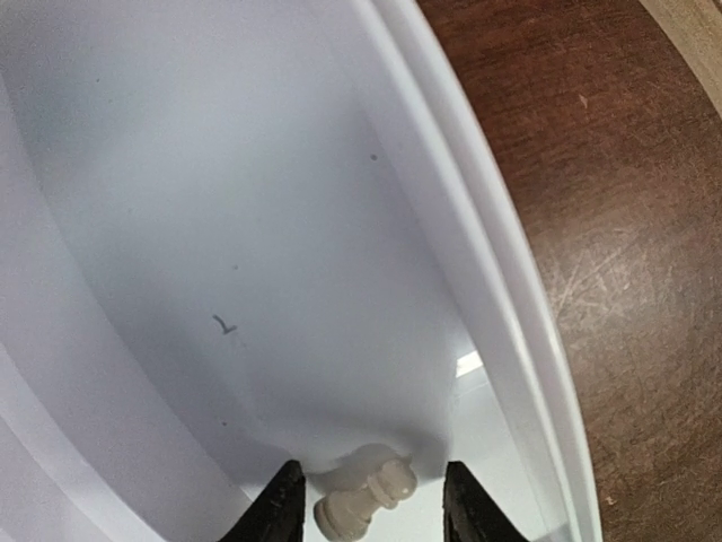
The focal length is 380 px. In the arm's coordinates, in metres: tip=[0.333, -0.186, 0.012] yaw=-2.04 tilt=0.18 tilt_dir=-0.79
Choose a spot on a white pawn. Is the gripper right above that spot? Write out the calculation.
White pawn: at (344, 513)
Where the gripper would land: (375, 479)
Error right in the image: about -0.009 m
Error up in the image: about -0.009 m
Image right, in the arm's axes = (cos(yaw), sin(yaw)) = (cos(-2.04), sin(-2.04)) = (-0.452, -0.892)
Image up, in the arm's axes = (-sin(yaw), cos(yaw)) = (0.892, -0.452)
Move = error right * image right + error up * image up = -0.009 * (-0.452, -0.892) + (-0.009) * (0.892, -0.452) = (-0.004, 0.012) m
New position = tip + move = (0.333, -0.186) + (-0.004, 0.012) = (0.329, -0.174) m
Distance to move = sqrt((-0.004)^2 + 0.012^2) = 0.013 m
Lined up (within 0.02 m)? 0.013 < 0.02, so yes
